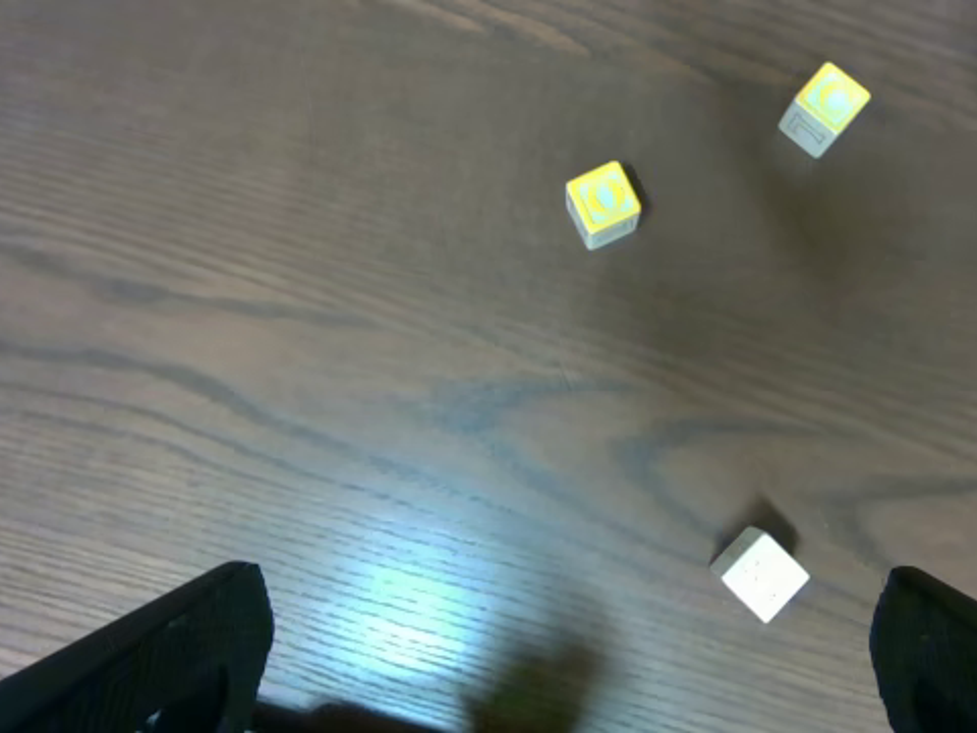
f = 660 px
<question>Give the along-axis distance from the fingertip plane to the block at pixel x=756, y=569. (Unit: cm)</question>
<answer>16.6</answer>
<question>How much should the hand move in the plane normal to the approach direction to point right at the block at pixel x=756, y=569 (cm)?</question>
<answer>right: 9.0 / down: 15.0</answer>
